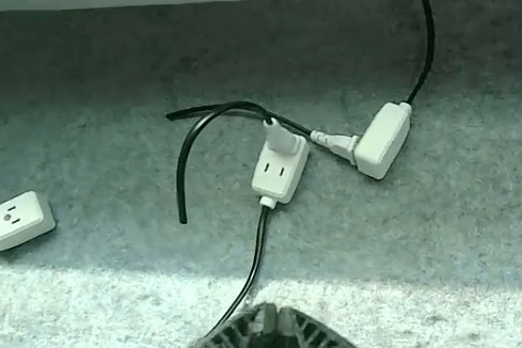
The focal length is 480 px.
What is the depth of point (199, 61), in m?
0.407
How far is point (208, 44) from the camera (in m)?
0.411
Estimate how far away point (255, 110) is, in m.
0.378
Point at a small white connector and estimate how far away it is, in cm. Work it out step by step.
Location: (24, 218)
Edges: (2, 204), (20, 244)
Size in pixels = √((20 - 2)² + (244 - 204)²) = 44 px
Real size ≈ 3.2 cm
Distance = focal length · real size / size in pixels = 480 · 3.2 / 44 = 34.9 cm
